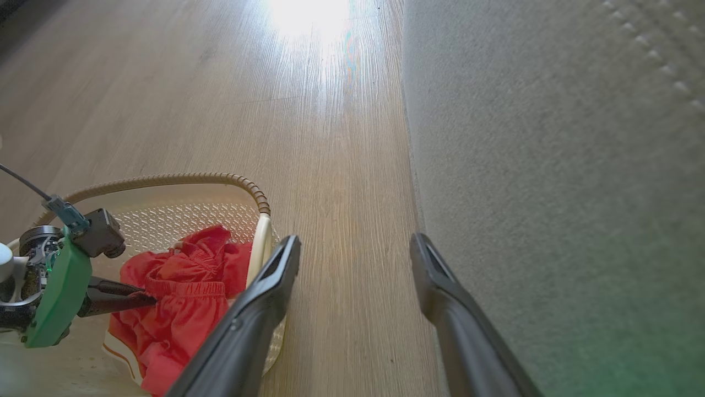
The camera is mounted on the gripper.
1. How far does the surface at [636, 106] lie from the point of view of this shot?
7.2 centimeters.
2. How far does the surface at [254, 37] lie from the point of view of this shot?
73.0 centimeters.
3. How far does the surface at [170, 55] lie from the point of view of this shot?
73.8 centimeters.
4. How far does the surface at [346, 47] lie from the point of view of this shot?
66.5 centimeters.
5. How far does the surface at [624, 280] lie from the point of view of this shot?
7.5 centimeters.
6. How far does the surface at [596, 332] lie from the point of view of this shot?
8.4 centimeters.
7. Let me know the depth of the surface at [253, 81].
63.1 centimeters.
